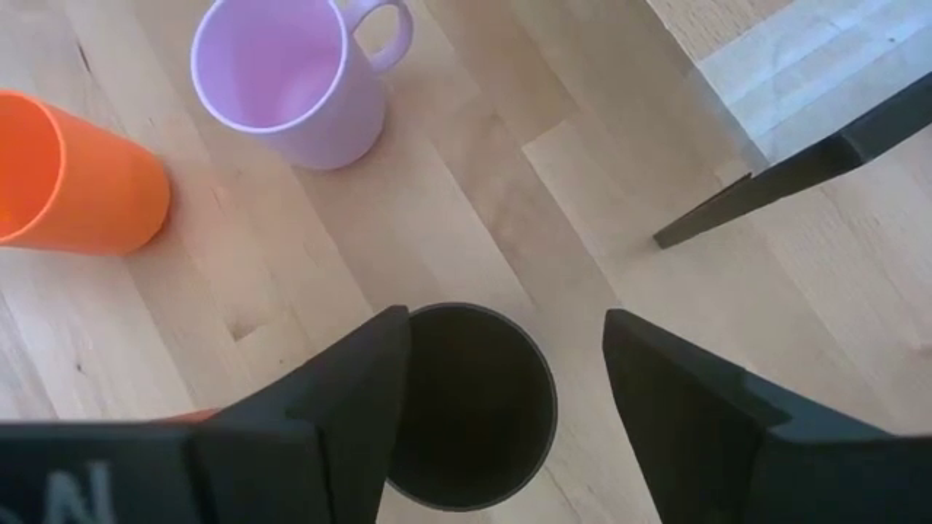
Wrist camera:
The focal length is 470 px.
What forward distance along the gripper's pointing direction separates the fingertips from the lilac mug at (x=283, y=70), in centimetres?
23.4 centimetres along the approach axis.

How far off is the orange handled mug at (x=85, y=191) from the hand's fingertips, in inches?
Close to 10.9 inches.

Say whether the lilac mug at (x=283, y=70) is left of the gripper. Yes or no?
Yes

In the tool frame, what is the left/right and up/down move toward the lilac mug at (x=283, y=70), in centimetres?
Move the gripper 13.0 centimetres left and 6.6 centimetres up.

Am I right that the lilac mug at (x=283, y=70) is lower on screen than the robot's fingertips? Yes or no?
No.

